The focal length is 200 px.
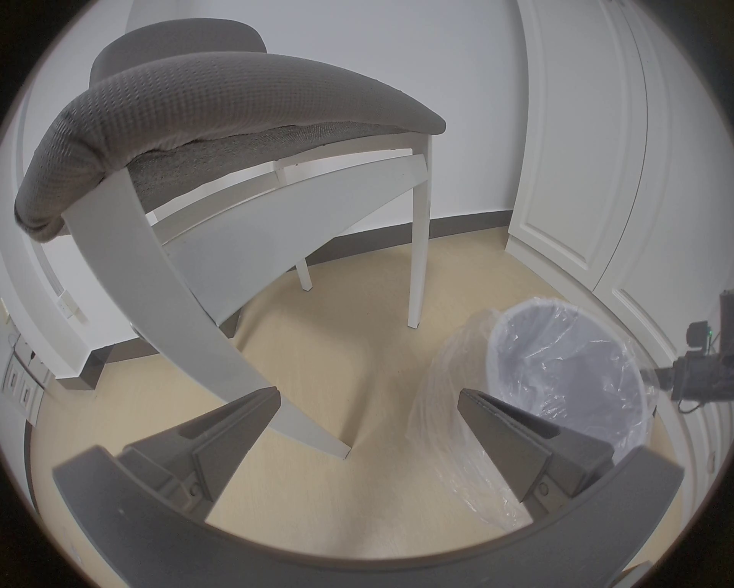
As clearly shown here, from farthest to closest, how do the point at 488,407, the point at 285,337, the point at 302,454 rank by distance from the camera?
1. the point at 285,337
2. the point at 302,454
3. the point at 488,407

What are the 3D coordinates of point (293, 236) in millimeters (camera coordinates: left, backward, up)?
(37, -94, 30)

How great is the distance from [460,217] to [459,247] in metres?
0.164

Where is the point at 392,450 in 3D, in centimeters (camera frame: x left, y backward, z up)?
(-4.4, -29.2, -27.5)

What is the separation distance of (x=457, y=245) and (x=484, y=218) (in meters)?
0.256

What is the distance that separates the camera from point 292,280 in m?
0.700

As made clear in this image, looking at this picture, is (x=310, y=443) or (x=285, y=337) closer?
(x=310, y=443)

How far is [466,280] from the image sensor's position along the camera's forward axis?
618 mm

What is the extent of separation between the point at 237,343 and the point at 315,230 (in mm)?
553

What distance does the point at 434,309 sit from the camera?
1.757 ft

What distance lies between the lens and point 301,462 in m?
0.281

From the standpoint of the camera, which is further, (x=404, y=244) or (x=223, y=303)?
(x=404, y=244)

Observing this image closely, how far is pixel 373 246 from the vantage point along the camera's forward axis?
788 millimetres

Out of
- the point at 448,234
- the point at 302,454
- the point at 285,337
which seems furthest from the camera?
the point at 448,234

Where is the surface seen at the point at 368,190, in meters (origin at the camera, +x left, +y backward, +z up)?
(-0.001, -0.142, 0.081)

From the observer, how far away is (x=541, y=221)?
1.686ft

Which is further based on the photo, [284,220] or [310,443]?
[310,443]

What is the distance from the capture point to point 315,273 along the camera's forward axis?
2.359ft

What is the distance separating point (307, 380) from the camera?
0.409m

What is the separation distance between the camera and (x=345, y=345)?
0.474 m

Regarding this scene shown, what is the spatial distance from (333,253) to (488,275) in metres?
0.579

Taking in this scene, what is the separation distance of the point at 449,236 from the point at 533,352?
740mm

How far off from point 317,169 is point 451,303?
58.8 centimetres
